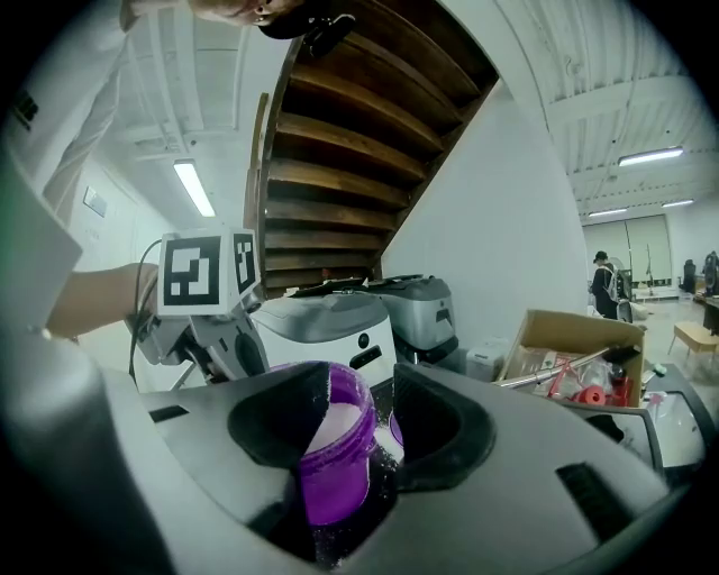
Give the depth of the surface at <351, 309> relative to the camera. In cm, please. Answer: 56.5
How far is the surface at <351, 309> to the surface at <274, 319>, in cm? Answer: 25.5
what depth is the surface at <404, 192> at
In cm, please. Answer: 140.9
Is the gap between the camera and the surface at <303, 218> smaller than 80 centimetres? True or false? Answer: False
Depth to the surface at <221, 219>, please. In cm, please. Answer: 258.6
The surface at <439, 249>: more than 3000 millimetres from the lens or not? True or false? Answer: False
